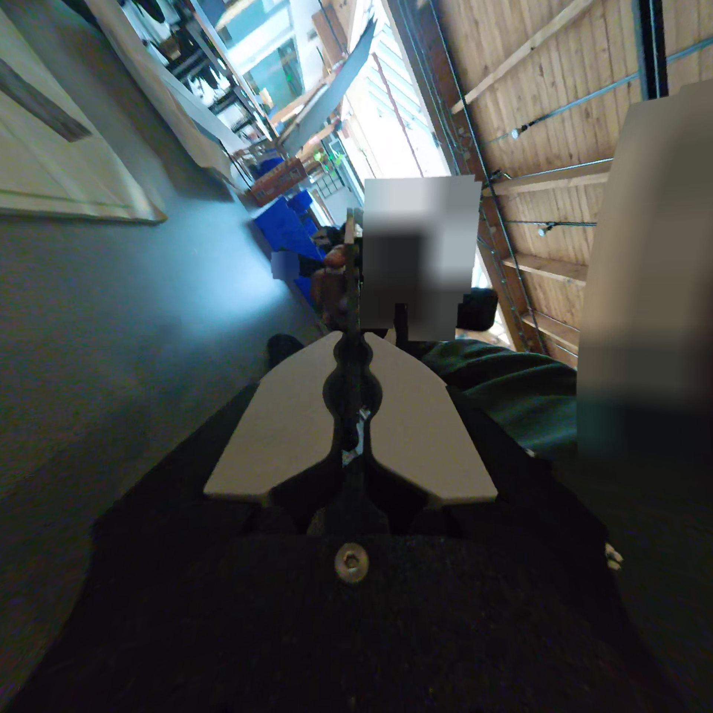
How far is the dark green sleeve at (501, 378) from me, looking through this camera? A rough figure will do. That's 36 cm.
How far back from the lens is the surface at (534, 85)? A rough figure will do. The surface at (534, 85) sits about 307 cm away.
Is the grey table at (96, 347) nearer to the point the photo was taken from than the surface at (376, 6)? Yes
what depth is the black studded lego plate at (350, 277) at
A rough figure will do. I'd estimate 13 cm.
